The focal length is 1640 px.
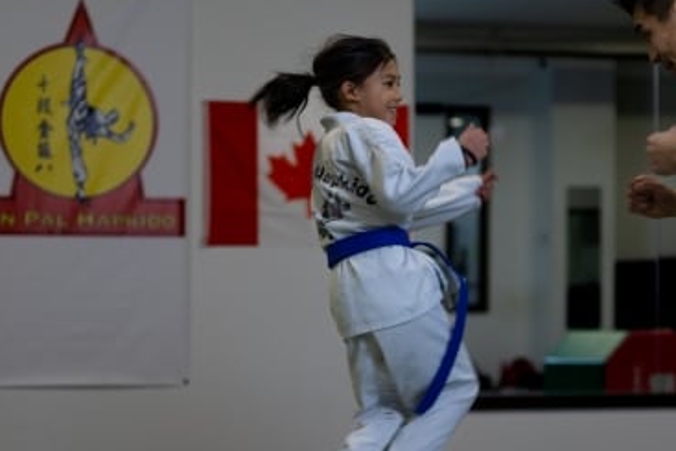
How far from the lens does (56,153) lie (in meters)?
6.47

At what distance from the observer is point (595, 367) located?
744 cm

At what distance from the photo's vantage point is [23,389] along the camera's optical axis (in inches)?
250

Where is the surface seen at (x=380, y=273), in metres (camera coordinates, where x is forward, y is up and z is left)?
(3.79, -0.11, -0.10)

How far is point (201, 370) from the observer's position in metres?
6.51

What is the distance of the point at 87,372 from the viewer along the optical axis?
6.42 m

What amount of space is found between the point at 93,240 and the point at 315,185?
8.84ft

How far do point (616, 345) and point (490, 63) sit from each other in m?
1.86

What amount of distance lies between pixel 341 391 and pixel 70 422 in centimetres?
107

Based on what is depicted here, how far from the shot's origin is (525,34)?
826cm

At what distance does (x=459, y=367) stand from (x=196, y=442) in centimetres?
282

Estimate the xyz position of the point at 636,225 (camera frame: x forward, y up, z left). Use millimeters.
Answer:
(8549, 1, -1564)

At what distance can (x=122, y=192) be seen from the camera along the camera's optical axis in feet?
21.3

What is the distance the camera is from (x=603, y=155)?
913 centimetres

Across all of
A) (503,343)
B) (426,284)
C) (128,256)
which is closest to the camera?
(426,284)

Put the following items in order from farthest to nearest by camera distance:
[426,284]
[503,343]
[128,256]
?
[503,343], [128,256], [426,284]

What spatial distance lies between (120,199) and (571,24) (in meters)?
2.69

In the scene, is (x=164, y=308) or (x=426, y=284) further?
(x=164, y=308)

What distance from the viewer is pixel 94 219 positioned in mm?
6465

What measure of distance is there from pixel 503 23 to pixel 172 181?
2.14m

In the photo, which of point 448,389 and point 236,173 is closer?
point 448,389

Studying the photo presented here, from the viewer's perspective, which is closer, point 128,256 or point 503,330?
point 128,256

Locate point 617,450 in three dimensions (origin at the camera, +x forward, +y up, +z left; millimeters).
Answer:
(6871, -950, -1184)
